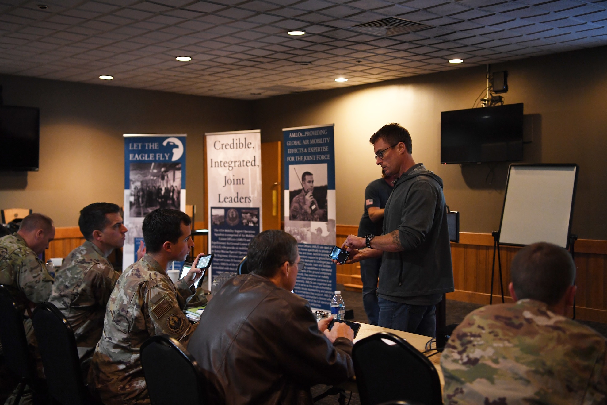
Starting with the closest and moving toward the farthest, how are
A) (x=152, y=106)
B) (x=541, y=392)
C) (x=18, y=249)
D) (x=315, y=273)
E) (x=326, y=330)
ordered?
(x=541, y=392) → (x=326, y=330) → (x=18, y=249) → (x=315, y=273) → (x=152, y=106)

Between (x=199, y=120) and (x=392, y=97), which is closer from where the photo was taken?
(x=392, y=97)

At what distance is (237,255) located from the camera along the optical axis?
5660 millimetres

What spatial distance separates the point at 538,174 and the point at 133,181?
14.8 feet

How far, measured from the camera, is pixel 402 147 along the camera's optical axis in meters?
2.75

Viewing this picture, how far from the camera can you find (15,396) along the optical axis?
3.28 metres

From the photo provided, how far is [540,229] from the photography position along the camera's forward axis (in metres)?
5.43

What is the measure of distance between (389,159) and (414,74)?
444 centimetres

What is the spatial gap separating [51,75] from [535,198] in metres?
6.11

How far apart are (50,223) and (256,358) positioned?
2.47 metres

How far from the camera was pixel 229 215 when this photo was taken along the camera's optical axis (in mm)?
5669

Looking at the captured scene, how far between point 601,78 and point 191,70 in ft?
15.3

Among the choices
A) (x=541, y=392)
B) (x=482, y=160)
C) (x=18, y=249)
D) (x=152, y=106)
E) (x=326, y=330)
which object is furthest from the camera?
(x=152, y=106)

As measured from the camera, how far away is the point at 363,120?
24.7 ft

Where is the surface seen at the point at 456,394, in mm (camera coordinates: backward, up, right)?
(-1270, -470, 376)

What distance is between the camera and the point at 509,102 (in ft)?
20.0

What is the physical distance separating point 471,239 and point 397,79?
238cm

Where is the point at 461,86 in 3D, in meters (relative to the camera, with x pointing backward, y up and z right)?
(-6.46, 1.44, 1.97)

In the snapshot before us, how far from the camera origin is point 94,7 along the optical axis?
407cm

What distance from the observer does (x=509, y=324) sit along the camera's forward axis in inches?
47.8

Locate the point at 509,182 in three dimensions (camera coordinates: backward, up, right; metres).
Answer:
(-5.74, 0.22, 2.29)

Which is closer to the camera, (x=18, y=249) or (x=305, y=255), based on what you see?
(x=18, y=249)

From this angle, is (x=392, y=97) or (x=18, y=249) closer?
(x=18, y=249)
